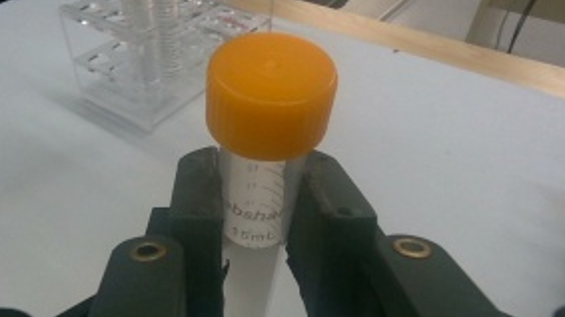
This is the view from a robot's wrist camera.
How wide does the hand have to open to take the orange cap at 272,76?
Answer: around 1.8 centimetres
